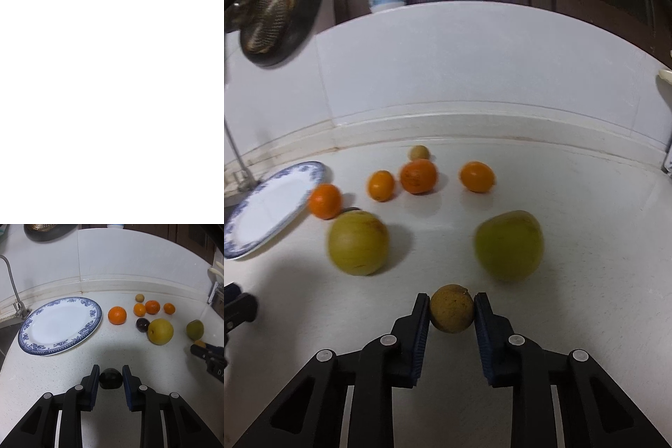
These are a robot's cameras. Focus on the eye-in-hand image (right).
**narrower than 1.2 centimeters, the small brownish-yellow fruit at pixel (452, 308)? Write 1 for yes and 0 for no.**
0

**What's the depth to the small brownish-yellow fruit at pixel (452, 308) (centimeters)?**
10.2 centimeters

